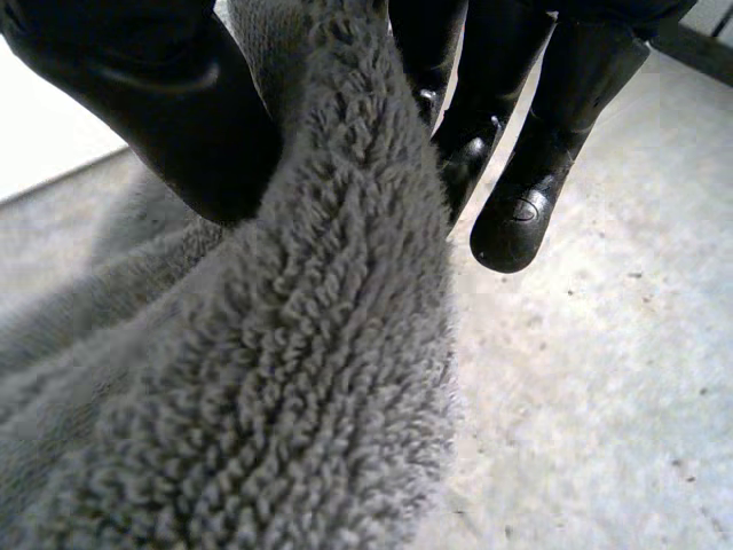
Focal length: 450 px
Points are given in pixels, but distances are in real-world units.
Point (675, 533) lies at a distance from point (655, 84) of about 99 cm.
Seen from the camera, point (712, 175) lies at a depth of 91 cm.
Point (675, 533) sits 57 cm from the camera.
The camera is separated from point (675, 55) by 116 cm.
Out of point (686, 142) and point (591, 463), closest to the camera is point (591, 463).
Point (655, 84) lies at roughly 108 cm from the camera.
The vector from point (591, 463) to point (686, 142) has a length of 75 cm.
